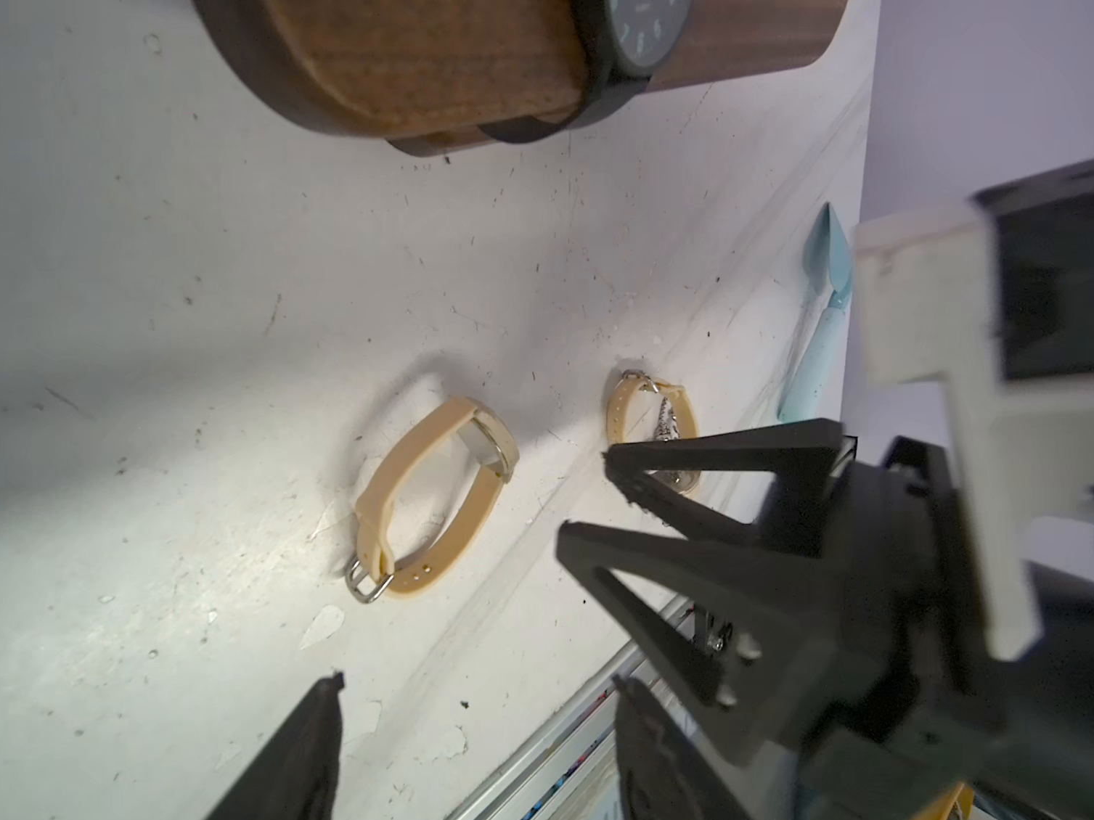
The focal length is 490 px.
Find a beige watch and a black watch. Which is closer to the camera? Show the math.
Beige watch: pixel (464, 419), depth ~ 17.3 cm
Black watch: pixel (629, 31), depth ~ 10.6 cm
Depths: 10.6 < 17.3
Closer to the camera: black watch
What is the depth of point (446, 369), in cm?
19.7
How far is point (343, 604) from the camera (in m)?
0.18
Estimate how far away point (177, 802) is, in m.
0.15
